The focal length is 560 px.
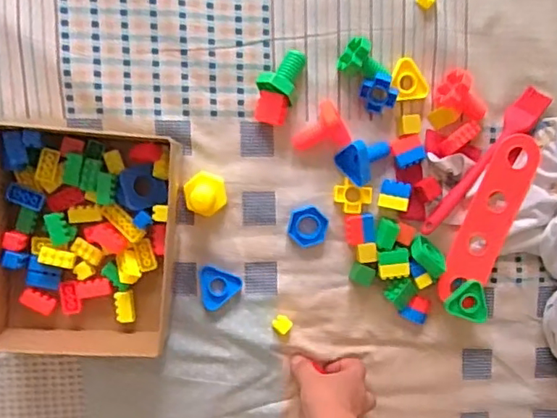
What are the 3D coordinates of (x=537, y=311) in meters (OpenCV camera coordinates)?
(0.300, 0.119, 0.633)

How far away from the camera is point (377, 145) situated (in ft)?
1.982

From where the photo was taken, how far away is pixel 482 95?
2.008 ft

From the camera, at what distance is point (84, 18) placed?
1.895 ft

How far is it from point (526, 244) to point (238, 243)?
0.326m

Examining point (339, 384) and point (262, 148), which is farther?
point (262, 148)

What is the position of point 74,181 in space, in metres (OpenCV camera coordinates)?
(-0.198, -0.027, 0.558)

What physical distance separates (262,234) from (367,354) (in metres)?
0.185

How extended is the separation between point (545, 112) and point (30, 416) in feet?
2.157

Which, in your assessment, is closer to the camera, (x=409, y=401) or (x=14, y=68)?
(x=14, y=68)

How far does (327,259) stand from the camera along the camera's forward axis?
2.037 feet

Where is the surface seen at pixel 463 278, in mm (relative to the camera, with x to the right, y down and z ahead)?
(206, 77, 612)

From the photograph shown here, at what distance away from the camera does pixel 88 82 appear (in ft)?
1.912

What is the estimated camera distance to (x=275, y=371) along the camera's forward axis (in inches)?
24.52

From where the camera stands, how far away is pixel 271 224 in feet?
2.017

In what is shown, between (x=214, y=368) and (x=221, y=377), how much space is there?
0.013 m

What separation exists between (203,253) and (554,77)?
1.433 feet

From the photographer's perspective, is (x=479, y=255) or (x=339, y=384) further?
(x=479, y=255)

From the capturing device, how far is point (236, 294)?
0.617 metres

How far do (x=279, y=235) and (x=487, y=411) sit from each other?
32.4 cm

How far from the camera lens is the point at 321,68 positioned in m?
0.609
